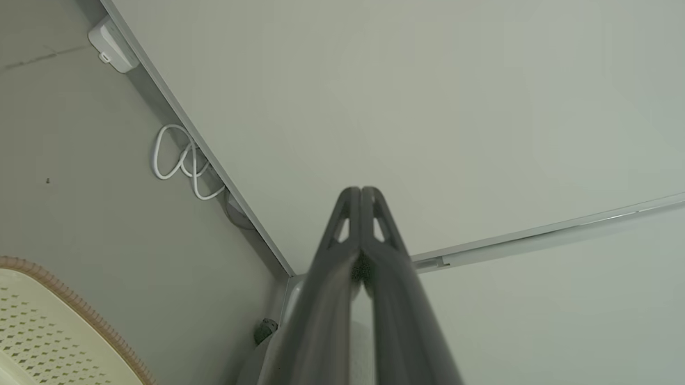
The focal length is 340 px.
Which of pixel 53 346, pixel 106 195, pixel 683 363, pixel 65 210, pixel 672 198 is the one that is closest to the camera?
pixel 53 346

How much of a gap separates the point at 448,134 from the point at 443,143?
2.4cm

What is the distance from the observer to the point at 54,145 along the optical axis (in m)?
0.552

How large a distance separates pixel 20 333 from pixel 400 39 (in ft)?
2.229

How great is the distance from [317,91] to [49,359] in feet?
1.853

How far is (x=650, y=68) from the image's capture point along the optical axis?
58.3 cm

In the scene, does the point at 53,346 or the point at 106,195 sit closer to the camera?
the point at 53,346

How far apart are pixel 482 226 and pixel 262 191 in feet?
1.826

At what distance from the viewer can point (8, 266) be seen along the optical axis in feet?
1.092

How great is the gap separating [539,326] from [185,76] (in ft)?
3.966

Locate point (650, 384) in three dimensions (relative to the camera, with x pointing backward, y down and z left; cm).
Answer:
(-119.4, 73.9, -117.1)

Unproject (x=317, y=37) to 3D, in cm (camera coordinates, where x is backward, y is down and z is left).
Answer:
(-62.3, -29.0, 4.6)

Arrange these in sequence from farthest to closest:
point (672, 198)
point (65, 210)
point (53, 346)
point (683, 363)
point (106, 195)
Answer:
point (683, 363), point (672, 198), point (106, 195), point (65, 210), point (53, 346)

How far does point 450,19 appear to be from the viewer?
22.81 inches

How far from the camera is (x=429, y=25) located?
0.590 metres

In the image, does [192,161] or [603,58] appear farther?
[192,161]

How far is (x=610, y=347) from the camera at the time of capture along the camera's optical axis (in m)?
1.082

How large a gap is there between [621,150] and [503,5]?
42.6 cm

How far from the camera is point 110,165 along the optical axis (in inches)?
25.11

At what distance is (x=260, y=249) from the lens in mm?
1020

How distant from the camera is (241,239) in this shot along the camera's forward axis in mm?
944

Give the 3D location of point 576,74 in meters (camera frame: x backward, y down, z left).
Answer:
(-0.608, -0.228, -0.453)

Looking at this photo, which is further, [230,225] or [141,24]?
[230,225]
